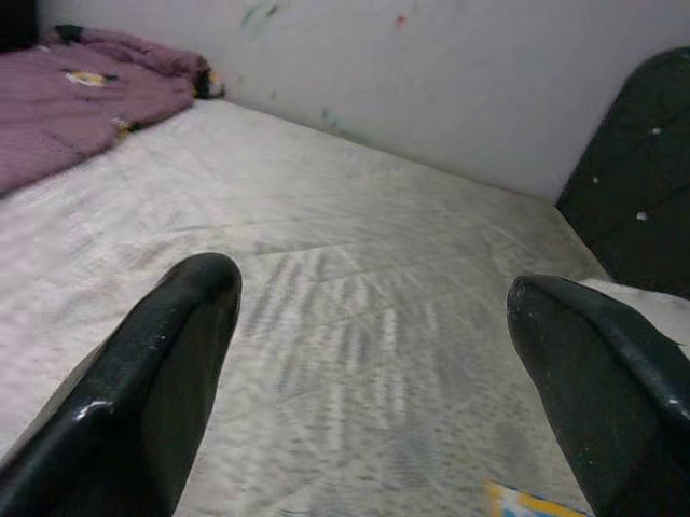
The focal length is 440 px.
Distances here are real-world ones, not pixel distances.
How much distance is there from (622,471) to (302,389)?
0.482 meters

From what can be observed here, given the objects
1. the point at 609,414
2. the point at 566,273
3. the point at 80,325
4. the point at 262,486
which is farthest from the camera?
the point at 566,273

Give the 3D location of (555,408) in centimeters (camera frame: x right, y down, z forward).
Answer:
(4.0, 2.9, 8.4)

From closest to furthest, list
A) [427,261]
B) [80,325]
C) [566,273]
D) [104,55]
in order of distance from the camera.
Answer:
[80,325] < [427,261] < [566,273] < [104,55]

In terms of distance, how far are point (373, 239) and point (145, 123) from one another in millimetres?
629

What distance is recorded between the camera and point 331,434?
47.9 centimetres

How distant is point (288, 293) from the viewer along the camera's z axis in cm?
66.9

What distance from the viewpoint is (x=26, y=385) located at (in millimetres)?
433

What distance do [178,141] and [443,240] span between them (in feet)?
2.170

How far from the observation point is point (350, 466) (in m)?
0.453

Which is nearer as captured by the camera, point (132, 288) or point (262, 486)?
point (262, 486)

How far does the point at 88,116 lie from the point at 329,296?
0.693m

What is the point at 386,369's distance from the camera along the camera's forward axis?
23.16 inches

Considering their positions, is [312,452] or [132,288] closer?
[312,452]

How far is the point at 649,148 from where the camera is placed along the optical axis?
106.9cm

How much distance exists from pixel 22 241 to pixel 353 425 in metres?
0.515

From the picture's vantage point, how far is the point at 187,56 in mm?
1283

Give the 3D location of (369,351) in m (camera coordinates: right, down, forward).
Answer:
(0.030, 0.130, 0.610)

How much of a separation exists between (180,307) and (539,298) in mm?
68

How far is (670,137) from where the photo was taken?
100.9 centimetres

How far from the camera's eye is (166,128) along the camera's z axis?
3.574 feet

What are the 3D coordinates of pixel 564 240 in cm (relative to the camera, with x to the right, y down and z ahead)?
(59.5, -4.9, 120.0)

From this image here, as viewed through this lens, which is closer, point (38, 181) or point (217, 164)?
point (38, 181)
